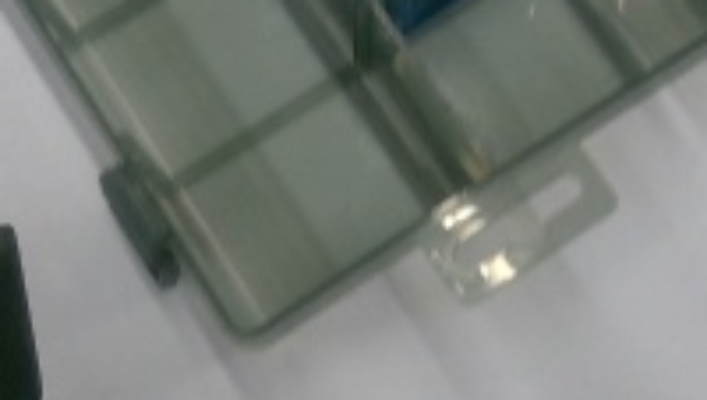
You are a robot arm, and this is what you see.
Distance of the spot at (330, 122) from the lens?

Roughly 8.1 inches.

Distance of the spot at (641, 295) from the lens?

Roughly 7.8 inches.

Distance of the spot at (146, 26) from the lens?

Roughly 8.4 inches.

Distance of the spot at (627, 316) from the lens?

Roughly 7.7 inches.

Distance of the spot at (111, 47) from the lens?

Roughly 8.3 inches.

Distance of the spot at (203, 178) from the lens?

Roughly 8.0 inches.

